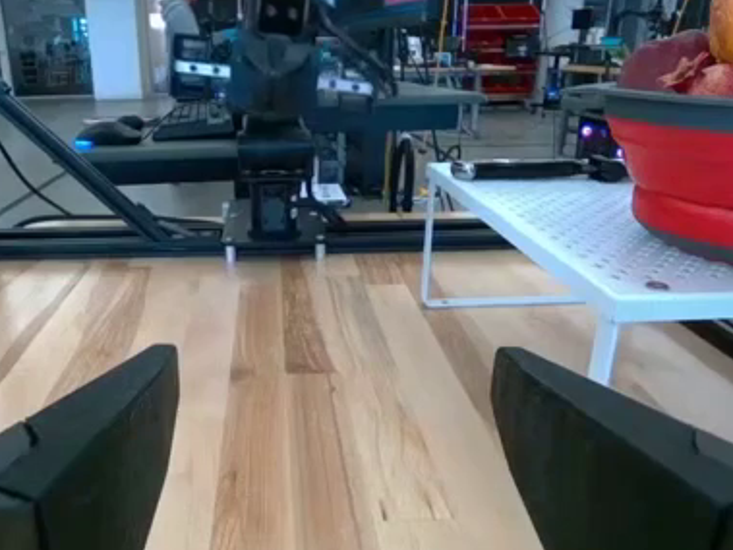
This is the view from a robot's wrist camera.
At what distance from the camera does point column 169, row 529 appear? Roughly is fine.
32 centimeters
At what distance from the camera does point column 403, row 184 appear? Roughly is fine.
164 centimeters
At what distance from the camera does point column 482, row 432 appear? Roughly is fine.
43 centimeters
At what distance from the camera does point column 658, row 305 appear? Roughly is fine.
30 centimeters
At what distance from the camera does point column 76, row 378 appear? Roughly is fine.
46 centimeters
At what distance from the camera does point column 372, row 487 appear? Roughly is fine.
37 centimeters
